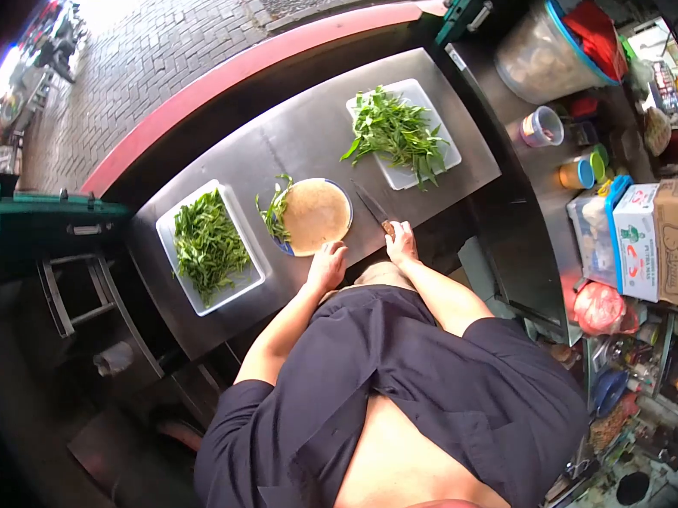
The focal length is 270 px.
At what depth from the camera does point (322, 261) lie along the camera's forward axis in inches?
28.35

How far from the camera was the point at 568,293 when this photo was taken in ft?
2.781

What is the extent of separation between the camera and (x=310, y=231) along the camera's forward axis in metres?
0.804

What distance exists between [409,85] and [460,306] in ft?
2.467

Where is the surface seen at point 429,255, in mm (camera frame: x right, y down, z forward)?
(612, 7, 1729)

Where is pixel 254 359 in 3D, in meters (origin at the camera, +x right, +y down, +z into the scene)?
(-0.153, 0.186, 0.429)

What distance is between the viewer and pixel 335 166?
0.803m

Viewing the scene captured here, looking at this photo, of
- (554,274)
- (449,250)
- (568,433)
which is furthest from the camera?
(449,250)

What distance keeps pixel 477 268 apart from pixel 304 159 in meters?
1.459

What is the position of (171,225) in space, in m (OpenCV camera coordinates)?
(-0.572, -0.095, 0.765)

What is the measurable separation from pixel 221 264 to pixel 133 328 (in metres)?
0.460

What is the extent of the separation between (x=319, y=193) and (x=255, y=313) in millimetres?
466

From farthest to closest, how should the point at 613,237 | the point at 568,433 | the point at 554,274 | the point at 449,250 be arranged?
the point at 449,250
the point at 554,274
the point at 613,237
the point at 568,433

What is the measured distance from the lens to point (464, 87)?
76.4 cm

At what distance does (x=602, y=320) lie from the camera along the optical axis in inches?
26.87

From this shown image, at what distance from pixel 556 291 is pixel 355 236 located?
38.46 inches

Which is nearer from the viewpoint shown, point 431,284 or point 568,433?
point 568,433

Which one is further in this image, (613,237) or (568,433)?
(613,237)

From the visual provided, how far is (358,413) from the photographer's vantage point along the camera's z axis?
214mm

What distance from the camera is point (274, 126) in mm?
765

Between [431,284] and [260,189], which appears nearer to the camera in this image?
[431,284]

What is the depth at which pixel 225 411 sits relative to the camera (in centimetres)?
28.5

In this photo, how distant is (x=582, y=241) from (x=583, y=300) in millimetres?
305
